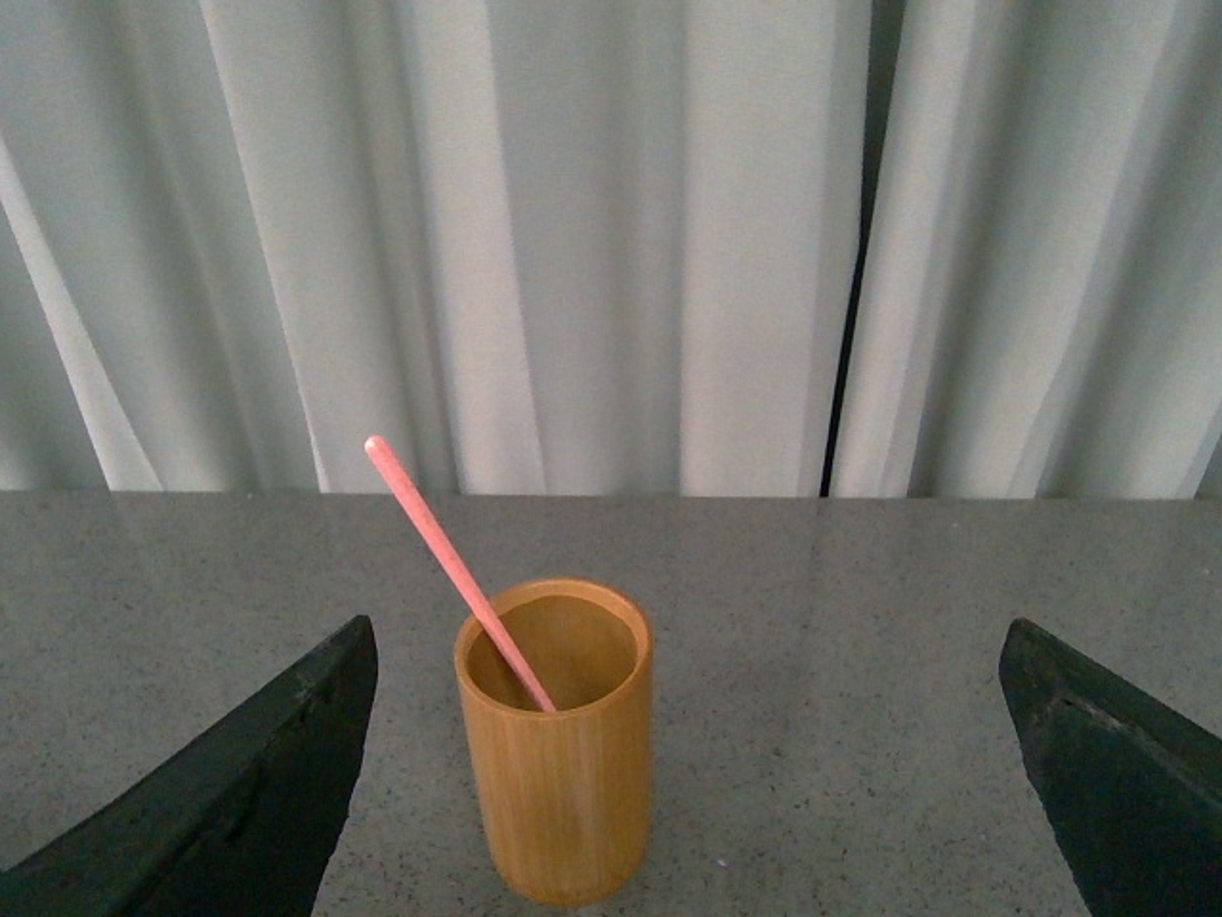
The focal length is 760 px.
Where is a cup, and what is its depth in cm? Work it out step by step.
Position in the image: (562, 778)
Edge pixels: (468, 741), (650, 741)
Span in the image = 650 - 468 = 182 px
Physical span ~ 7.4 cm
Depth = focal length * physical span / span in the image = 760 * 7.4 / 182 = 30.9 cm
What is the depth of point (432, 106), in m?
0.50
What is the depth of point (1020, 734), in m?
0.10
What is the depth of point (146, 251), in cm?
56.4
